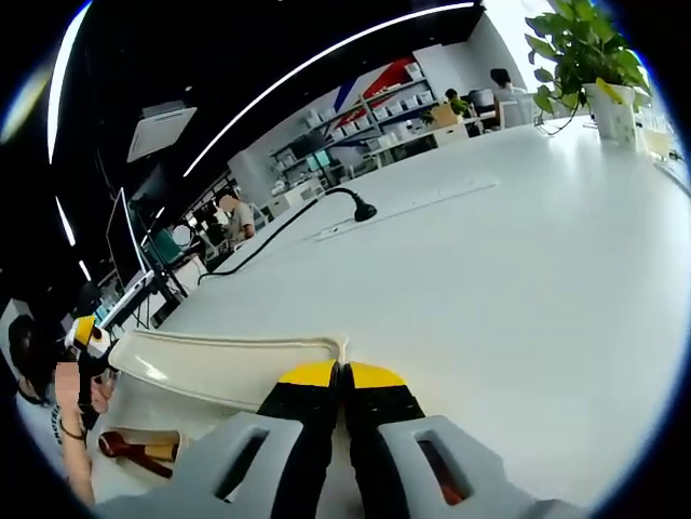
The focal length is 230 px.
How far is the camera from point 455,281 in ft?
0.477

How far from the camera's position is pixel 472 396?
0.075 metres

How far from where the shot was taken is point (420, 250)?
0.666 feet

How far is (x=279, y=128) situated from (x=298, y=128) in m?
0.545

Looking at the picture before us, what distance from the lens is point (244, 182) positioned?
17.580ft

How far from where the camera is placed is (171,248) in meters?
1.446

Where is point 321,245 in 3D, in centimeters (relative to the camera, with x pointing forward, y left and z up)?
(34.9, 3.3, 2.0)

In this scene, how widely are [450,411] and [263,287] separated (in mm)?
288

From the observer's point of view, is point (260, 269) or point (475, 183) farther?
point (260, 269)

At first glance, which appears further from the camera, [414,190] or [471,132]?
[471,132]

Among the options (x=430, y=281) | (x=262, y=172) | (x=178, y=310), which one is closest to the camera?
(x=430, y=281)

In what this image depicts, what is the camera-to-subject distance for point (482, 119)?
1903 mm

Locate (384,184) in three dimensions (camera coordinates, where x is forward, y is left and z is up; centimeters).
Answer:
(53.5, -10.4, 18.3)

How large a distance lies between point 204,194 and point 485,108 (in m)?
6.231

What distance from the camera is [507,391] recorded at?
2.61 inches

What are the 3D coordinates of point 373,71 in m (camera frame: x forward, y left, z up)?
(3.693, -0.661, 4.066)

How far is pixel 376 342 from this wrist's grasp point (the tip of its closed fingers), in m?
0.013

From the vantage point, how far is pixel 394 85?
12.054 feet

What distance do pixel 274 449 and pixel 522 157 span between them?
47.9cm

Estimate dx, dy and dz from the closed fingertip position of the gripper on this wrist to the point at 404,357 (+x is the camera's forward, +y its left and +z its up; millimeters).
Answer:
(-13, -23, 1)

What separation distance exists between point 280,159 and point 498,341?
5954 millimetres

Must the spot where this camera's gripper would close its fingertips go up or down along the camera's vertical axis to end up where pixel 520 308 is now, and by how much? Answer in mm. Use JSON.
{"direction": "up", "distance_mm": 27}

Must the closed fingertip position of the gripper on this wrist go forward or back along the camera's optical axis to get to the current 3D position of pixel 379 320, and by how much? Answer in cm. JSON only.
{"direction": "forward", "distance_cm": 2.3}

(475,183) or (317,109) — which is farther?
(317,109)

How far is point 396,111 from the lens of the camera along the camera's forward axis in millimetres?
3906

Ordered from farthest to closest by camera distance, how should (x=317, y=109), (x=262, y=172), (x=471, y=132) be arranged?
(x=262, y=172)
(x=317, y=109)
(x=471, y=132)

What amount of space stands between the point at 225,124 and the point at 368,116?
301.2 cm
